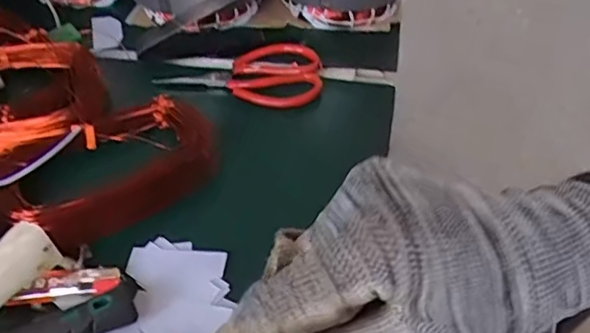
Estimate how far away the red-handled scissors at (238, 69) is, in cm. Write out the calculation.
Edges: (152, 82), (321, 68)
Real size across the line of sight ≈ 16.4 cm
Size in pixels = √((321 - 152)² + (82 - 68)²) = 170 px
Focal length ≈ 580 px
Distance from the camera = focal length × real size / size in pixels = 580 × 16.4 / 170 = 56.0 cm
